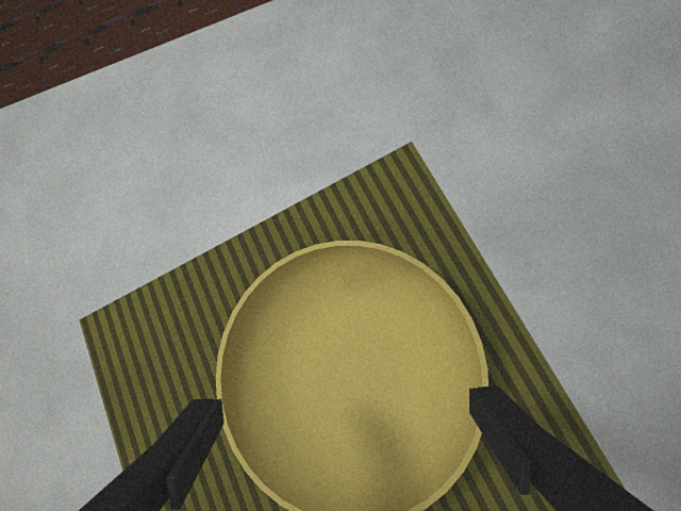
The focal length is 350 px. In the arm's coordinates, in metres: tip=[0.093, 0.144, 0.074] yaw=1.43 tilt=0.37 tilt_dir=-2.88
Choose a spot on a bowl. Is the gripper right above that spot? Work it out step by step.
Bowl: pixel (350, 380)
Spot straight below the gripper: (368, 370)
Offset right in the picture ≈ -0.011 m
Offset up in the picture ≈ -0.007 m
Picture right, in the arm's axes = (cos(yaw), sin(yaw)) = (cos(1.43), sin(1.43)) = (0.140, 0.990)
Picture up, in the arm's axes = (-sin(yaw), cos(yaw)) = (-0.990, 0.140)
Move = offset right × picture right + offset up × picture up = -0.011 × (0.140, 0.990) + (-0.007) × (-0.990, 0.140) = (0.005, -0.012) m
New position = tip + move = (0.093, 0.144) + (0.005, -0.012) = (0.098, 0.132) m
Distance to move = √(0.005² + (-0.012)²) = 0.013 m
Lined up (within 0.02 m)? 0.013 < 0.02, so yes
